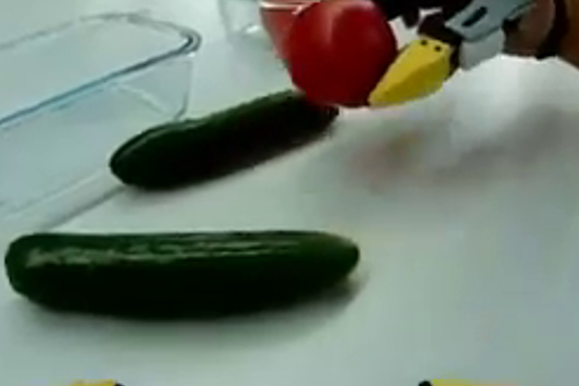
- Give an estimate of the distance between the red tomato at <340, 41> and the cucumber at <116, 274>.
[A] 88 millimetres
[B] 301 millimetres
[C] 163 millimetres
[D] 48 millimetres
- C
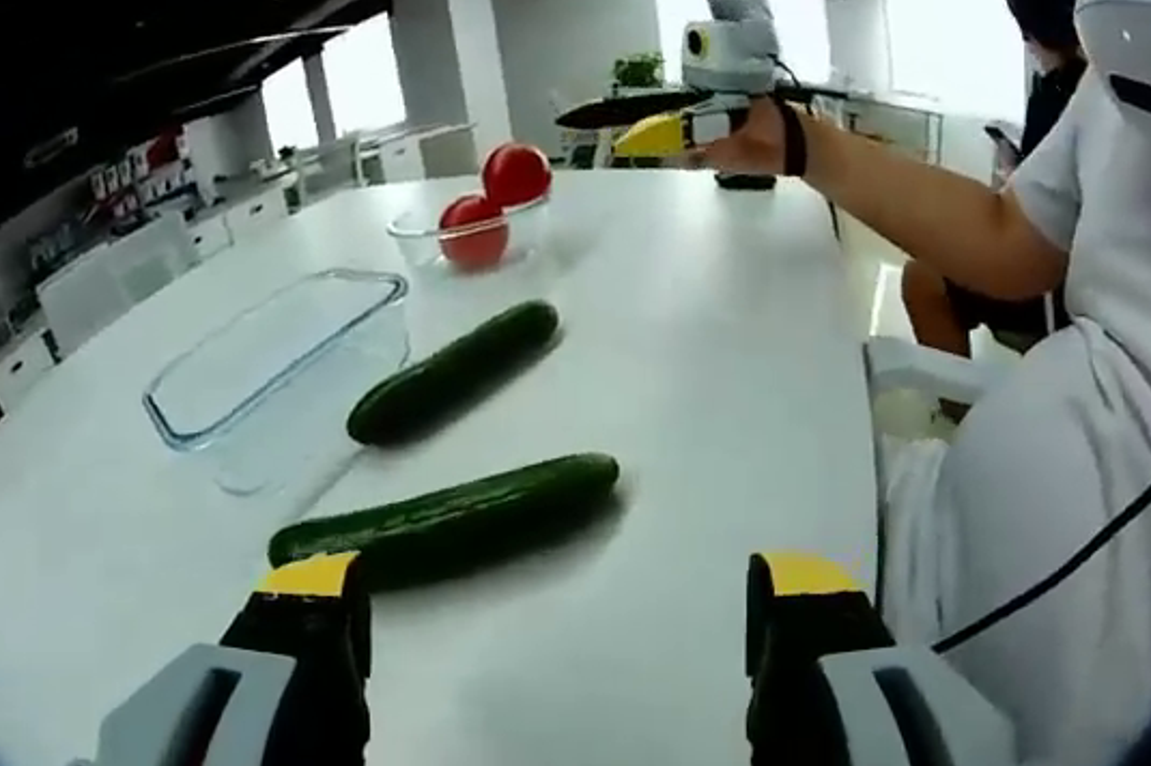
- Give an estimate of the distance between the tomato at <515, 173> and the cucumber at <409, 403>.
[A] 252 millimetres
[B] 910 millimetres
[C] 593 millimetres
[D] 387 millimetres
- A
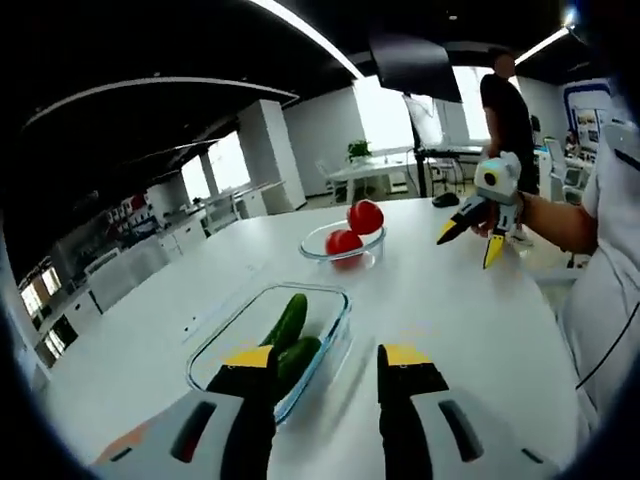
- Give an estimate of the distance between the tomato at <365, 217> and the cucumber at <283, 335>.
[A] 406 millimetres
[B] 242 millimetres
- B
